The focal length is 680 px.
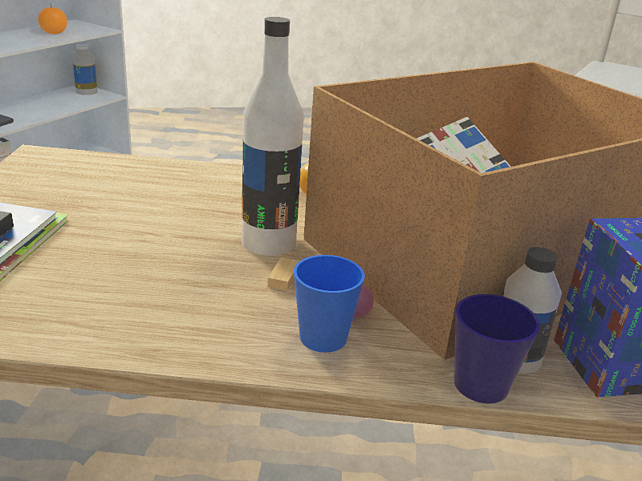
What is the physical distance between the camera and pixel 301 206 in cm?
105.3

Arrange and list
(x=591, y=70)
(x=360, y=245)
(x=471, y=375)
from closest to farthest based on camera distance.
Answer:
(x=471, y=375), (x=360, y=245), (x=591, y=70)

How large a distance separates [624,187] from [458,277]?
9.80 inches

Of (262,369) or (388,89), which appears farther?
(388,89)

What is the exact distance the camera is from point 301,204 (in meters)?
1.058

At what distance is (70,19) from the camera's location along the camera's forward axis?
1752 millimetres

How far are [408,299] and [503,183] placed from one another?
18.7cm

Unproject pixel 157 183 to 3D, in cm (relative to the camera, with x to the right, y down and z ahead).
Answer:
(-26.0, -9.0, 108.7)

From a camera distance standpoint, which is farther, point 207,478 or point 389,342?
point 207,478

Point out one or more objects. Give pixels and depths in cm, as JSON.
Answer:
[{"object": "cup", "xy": [488, 357], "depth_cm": 65.3}, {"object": "bottle", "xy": [272, 151], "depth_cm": 84.3}, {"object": "block", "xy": [282, 274], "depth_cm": 85.1}]

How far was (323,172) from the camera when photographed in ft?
2.889

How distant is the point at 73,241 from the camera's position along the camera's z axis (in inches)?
35.90

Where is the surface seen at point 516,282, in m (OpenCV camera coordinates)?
(0.202, 0.044, 0.705)

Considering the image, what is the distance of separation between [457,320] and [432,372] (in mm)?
87

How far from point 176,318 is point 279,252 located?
0.630 ft

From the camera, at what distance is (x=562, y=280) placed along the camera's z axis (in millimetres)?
807

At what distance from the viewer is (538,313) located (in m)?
0.698

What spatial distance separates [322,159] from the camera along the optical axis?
87.5 cm
